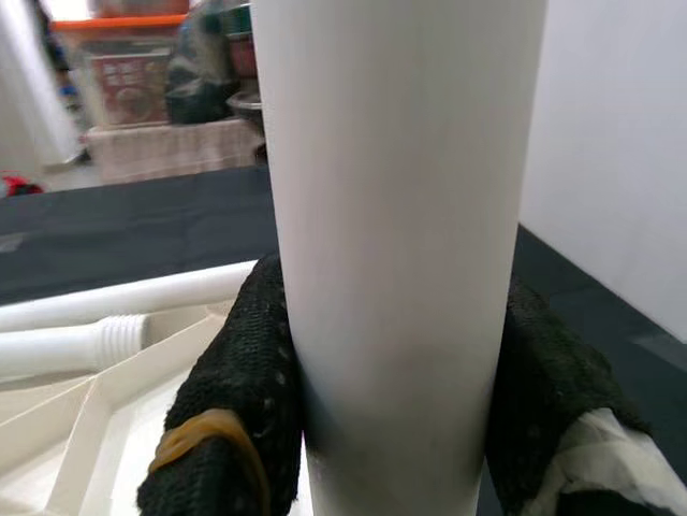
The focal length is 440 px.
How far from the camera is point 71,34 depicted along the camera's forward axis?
1.06 meters

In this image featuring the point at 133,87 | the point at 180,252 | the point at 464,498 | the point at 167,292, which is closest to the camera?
the point at 464,498

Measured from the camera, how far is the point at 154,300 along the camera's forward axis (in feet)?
1.18

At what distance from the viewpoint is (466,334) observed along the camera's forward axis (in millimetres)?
58

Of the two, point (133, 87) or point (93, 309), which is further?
point (133, 87)

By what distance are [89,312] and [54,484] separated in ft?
0.45

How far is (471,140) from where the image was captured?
0.05 metres

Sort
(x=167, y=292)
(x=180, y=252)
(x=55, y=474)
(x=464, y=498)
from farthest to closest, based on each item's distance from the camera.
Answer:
1. (x=180, y=252)
2. (x=167, y=292)
3. (x=55, y=474)
4. (x=464, y=498)

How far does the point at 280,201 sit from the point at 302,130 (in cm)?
1.1

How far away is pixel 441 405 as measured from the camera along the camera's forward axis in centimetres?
6.1

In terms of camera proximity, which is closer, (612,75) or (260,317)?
(260,317)

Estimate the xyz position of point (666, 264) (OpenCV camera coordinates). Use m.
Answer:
(0.279, 0.009, 0.375)

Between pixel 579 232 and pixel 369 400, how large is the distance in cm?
47.9

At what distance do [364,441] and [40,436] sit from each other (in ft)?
1.00

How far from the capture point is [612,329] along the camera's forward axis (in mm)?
370

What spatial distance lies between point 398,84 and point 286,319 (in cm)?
3.8

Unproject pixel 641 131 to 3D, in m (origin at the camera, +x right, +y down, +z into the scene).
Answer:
(0.263, -0.108, 0.383)

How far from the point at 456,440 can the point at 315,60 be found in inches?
2.22

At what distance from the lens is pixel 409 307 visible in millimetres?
55

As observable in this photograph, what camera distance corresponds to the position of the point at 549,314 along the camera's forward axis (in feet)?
0.23

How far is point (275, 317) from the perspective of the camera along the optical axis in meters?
0.07

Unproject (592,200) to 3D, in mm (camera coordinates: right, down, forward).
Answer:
(255, -55, 446)

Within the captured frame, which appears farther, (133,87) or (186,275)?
(133,87)
